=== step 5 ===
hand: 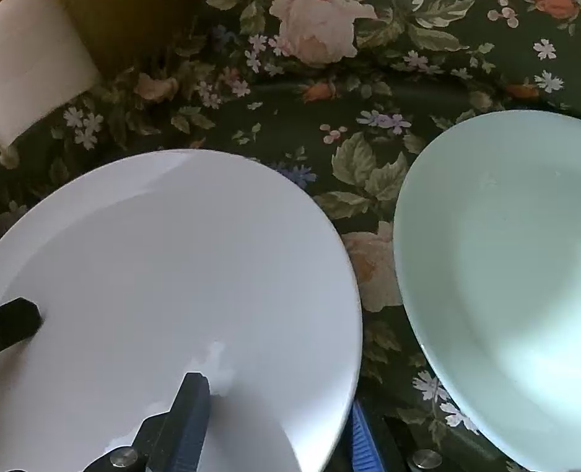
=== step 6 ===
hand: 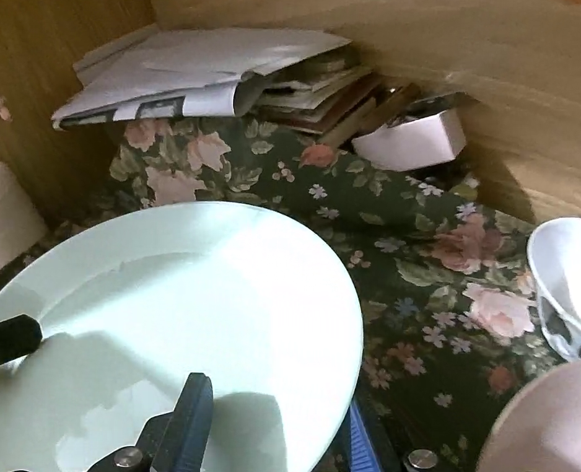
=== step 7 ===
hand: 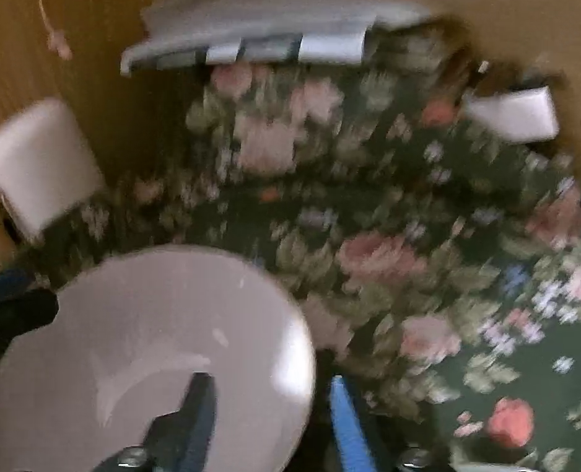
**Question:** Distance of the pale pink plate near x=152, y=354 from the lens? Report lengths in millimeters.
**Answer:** 198

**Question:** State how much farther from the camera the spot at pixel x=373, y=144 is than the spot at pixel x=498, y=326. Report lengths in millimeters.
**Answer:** 54

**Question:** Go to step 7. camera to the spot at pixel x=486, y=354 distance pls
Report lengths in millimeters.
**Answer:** 179

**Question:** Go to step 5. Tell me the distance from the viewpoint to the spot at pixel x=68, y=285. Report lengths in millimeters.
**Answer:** 164

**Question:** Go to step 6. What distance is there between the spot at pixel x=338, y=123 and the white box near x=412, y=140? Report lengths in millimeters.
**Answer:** 52

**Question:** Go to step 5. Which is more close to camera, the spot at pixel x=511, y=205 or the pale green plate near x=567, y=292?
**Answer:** pale green plate near x=567, y=292

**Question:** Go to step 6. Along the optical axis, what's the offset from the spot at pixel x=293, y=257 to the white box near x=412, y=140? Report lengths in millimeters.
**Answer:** 85

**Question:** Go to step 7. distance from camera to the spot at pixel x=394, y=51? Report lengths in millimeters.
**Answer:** 226

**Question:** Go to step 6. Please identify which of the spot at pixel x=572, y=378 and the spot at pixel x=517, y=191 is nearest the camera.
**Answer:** spot at pixel x=572, y=378

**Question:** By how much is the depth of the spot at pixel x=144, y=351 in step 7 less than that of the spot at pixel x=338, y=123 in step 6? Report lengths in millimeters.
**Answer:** 62

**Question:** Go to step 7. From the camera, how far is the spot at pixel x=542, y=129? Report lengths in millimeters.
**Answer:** 217

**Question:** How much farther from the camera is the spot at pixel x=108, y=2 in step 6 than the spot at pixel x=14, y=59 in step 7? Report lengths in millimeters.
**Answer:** 101

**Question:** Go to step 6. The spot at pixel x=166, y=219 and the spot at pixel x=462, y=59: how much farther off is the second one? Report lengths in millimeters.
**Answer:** 54

